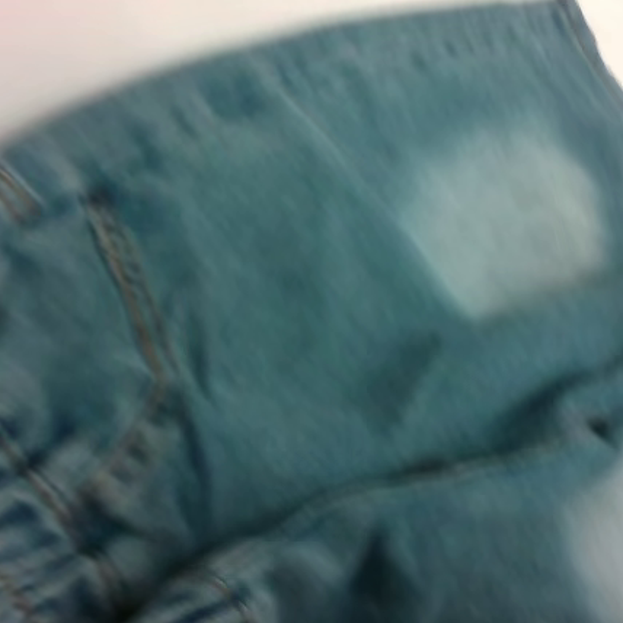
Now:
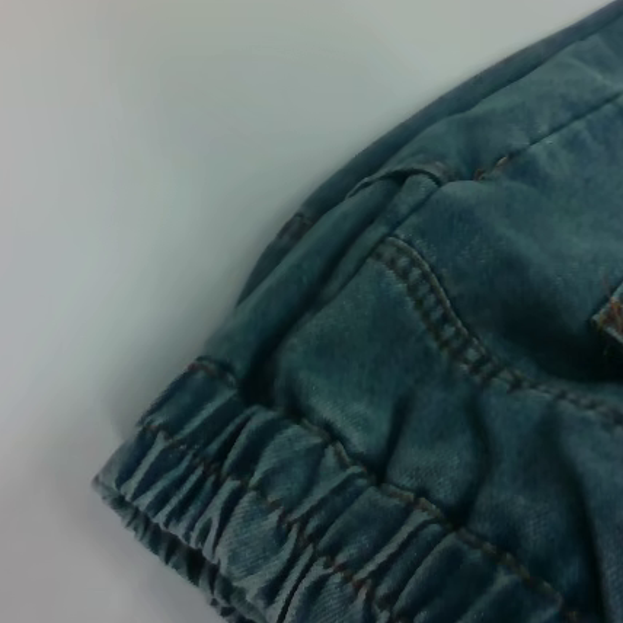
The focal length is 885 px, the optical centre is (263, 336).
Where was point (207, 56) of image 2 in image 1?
out of view
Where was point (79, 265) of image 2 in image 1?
out of view
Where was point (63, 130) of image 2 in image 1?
out of view
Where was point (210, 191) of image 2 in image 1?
out of view
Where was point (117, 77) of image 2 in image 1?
out of view
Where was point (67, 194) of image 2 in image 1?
out of view
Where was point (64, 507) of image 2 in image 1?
out of view
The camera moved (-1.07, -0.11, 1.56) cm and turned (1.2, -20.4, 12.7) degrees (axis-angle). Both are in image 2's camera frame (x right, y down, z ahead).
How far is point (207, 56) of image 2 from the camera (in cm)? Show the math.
Same point in image 1: out of view, so can't triangulate
Depth by eye ~ 30.9 cm
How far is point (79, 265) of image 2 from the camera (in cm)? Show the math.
Same point in image 1: out of view, so can't triangulate
Depth by eye ~ 26.3 cm
